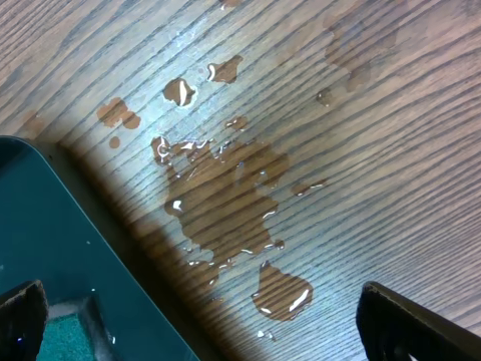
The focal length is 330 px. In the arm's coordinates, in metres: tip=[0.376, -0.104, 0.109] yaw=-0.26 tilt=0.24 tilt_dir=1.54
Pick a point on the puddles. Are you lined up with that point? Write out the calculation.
Puddles: pixel (223, 202)
Spot straight below the gripper: (211, 199)
Error right in the picture ≈ 0.009 m
Error up in the picture ≈ -0.001 m
Picture right, in the arm's axes = (cos(yaw), sin(yaw)) = (cos(-0.26), sin(-0.26)) = (0.966, -0.257)
Picture up, in the arm's axes = (-sin(yaw), cos(yaw)) = (0.257, 0.966)
Move = error right × picture right + error up × picture up = 0.009 × (0.966, -0.257) + (-0.001) × (0.257, 0.966) = (0.008, -0.003) m
Goal = tip + move = (0.376, -0.104) + (0.008, -0.003) = (0.384, -0.107) m
Distance to move = √(0.008² + (-0.003)²) = 0.009 m
Lined up (within 0.02 m)? 0.009 < 0.02, so yes
